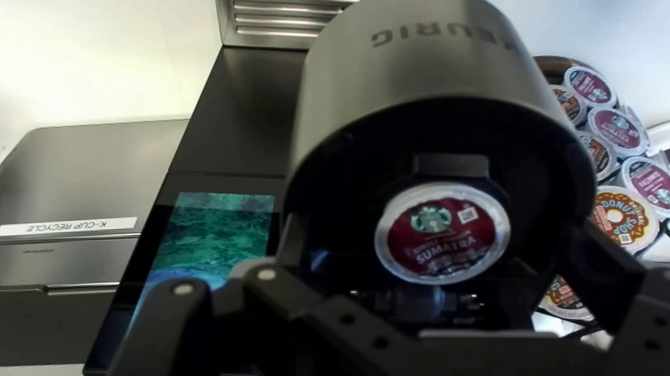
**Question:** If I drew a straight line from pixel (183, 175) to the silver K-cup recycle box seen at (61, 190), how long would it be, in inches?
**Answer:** 8.6

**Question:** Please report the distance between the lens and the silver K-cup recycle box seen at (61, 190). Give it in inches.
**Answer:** 17.0

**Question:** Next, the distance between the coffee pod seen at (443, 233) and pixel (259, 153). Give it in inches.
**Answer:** 6.4

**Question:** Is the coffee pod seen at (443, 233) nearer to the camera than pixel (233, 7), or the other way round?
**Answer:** coffee pod seen at (443, 233)

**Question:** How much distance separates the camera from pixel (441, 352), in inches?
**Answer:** 3.2

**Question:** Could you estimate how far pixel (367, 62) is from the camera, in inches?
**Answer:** 6.6

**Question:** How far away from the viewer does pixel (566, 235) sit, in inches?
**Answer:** 6.0

